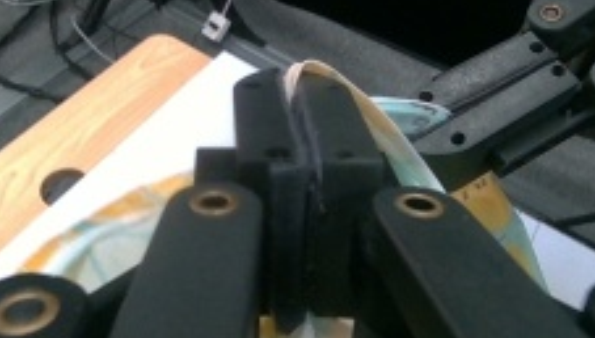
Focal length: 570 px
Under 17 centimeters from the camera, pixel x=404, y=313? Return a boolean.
True
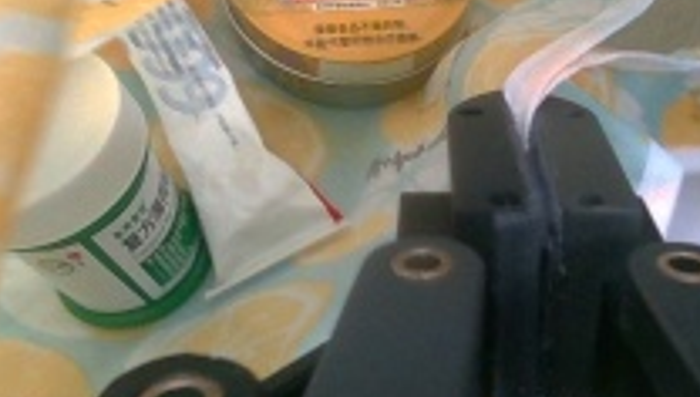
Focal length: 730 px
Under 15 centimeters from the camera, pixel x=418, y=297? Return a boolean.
True
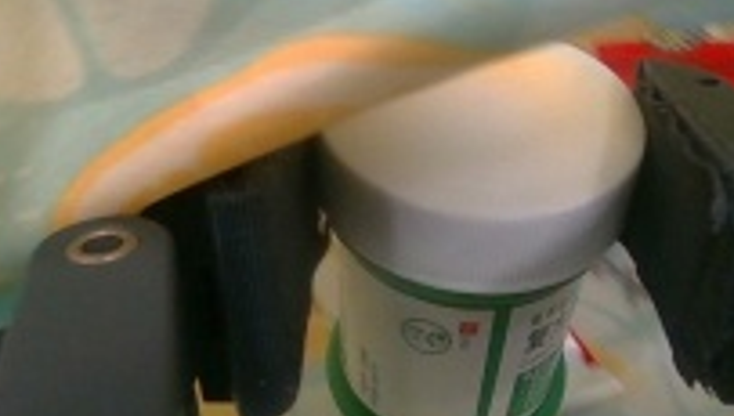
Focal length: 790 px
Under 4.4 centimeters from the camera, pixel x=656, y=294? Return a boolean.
False
